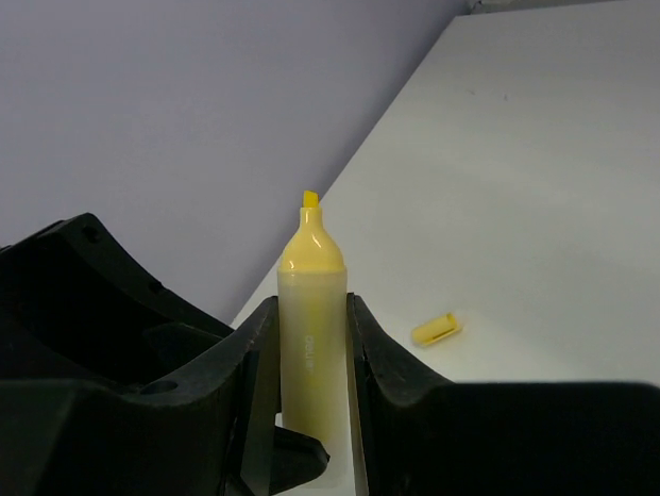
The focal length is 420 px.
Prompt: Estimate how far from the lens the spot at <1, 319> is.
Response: The depth is 0.118 m.

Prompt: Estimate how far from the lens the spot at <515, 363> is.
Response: The depth is 0.325 m.

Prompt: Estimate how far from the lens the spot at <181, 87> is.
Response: The depth is 0.478 m.

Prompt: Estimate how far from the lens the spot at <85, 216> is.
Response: The depth is 0.162 m.

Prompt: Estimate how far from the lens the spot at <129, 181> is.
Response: The depth is 0.488 m.

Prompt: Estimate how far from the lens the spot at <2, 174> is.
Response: The depth is 0.429 m.

